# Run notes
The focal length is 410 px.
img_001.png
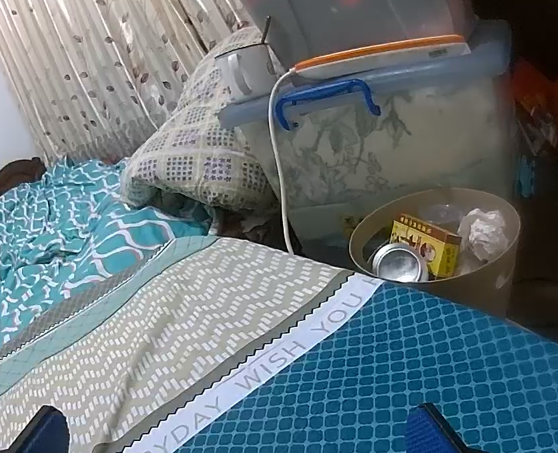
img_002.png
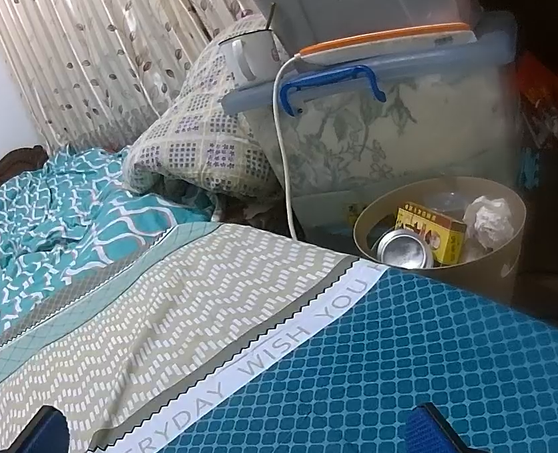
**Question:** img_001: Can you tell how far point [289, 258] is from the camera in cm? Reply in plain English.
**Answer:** The estimated depth of point [289, 258] from the camera is 51.4 centimeters.

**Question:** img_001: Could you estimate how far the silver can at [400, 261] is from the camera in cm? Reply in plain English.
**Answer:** The camera sees the silver can at [400, 261] at a depth of 43.2 centimeters.

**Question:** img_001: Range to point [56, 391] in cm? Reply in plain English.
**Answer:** From where the picture was taken, point [56, 391] is about 42.0 centimeters away.

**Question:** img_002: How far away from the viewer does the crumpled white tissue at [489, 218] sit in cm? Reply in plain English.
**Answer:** The photo places the crumpled white tissue at [489, 218] at a depth of 39.3 centimeters.

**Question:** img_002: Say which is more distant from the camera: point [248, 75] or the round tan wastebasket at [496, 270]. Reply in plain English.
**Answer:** Depth comparison of point [248, 75] and the round tan wastebasket at [496, 270]: the farther is point [248, 75].

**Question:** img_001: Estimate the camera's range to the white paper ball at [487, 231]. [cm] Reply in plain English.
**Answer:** The photo places the white paper ball at [487, 231] at a depth of 39.9 centimeters.

